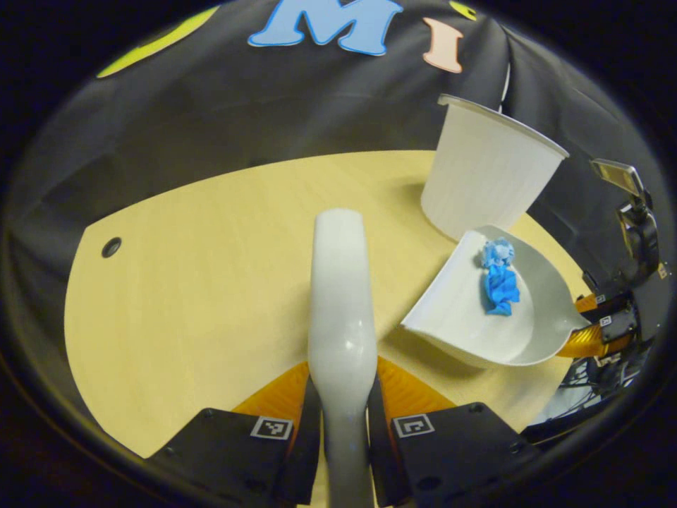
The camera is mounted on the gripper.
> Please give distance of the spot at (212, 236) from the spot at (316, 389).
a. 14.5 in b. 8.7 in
b
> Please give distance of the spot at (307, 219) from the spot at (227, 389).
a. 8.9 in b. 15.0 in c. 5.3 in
a
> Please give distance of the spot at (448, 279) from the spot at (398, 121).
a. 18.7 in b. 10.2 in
a
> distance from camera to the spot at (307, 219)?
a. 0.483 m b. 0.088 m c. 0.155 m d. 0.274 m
d
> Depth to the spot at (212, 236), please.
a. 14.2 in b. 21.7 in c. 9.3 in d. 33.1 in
c
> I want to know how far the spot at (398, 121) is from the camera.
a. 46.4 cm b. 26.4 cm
a
